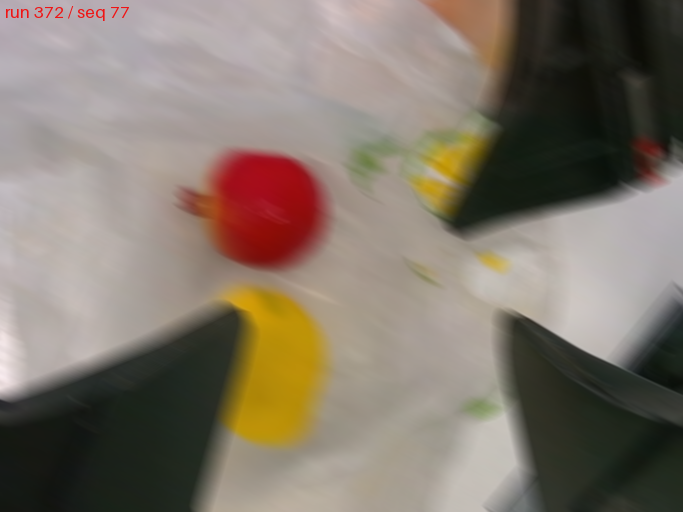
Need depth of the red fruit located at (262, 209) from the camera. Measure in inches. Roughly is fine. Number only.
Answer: 11
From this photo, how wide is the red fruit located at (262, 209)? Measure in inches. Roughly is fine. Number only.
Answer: 3
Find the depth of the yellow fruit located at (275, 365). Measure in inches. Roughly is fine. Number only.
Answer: 13
